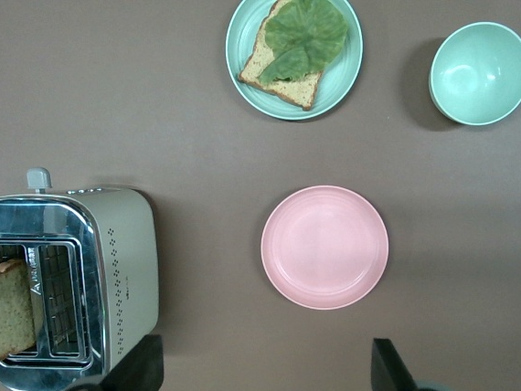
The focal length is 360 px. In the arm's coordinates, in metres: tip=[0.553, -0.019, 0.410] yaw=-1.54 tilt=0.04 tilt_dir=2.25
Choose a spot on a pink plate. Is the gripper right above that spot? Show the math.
Pink plate: at (324, 247)
Going straight down, the gripper lands at: (293, 232)
Error right in the picture ≈ 0.048 m
Error up in the picture ≈ -0.024 m
Picture right, in the arm's axes = (cos(yaw), sin(yaw)) = (cos(-1.54), sin(-1.54)) = (0.031, -1.000)
Picture up, in the arm's axes = (-sin(yaw), cos(yaw)) = (1.000, 0.031)
Move = error right × picture right + error up × picture up = 0.048 × (0.031, -1.000) + (-0.024) × (1.000, 0.031) = (-0.023, -0.049) m
New position = tip + move = (0.553, -0.019) + (-0.023, -0.049) = (0.530, -0.068) m
Length of the move = √((-0.023)² + (-0.049)²) = 0.054 m
Lined up (within 0.02 m)? 0.054 ≥ 0.02, so no
